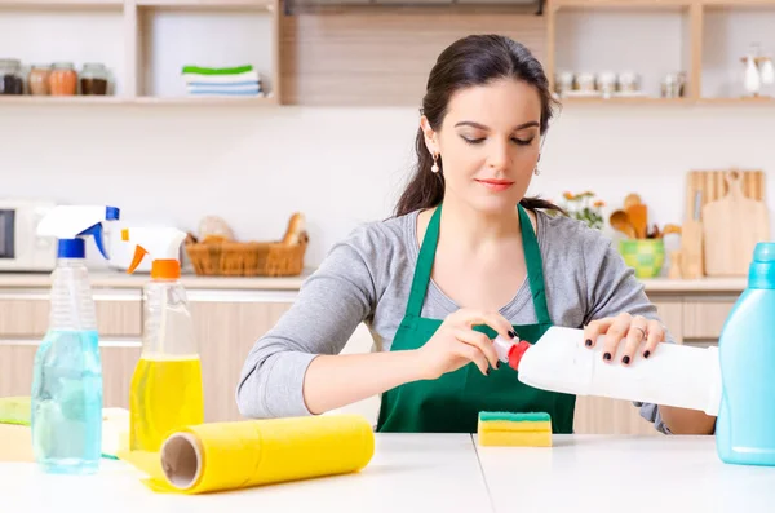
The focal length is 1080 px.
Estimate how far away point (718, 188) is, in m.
4.277
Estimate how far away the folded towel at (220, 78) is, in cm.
406.6
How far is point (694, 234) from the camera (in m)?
4.098
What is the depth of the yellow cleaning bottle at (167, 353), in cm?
125.4
